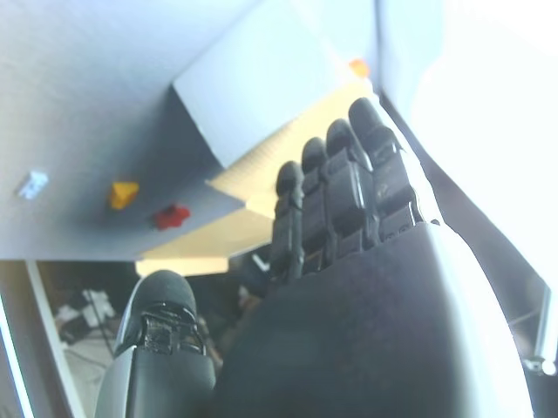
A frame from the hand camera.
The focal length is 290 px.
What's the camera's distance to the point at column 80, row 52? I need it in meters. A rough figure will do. 0.24 meters.
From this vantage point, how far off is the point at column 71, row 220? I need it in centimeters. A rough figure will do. 39 centimeters.
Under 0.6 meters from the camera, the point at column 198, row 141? Yes.
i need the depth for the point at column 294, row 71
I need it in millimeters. 257 millimeters.
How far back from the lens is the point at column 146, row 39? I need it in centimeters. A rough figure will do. 26 centimeters.
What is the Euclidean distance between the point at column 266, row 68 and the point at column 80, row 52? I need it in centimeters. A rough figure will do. 16 centimeters.
